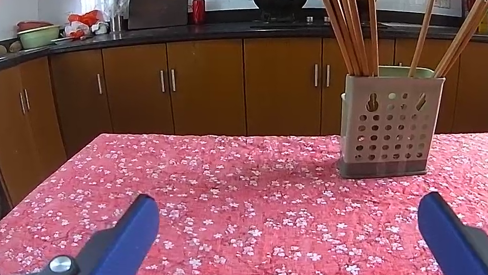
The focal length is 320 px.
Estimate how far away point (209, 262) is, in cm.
27.1
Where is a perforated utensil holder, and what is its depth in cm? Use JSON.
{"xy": [388, 112], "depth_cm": 40.0}
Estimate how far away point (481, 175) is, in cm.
41.8
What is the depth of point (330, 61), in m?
1.55
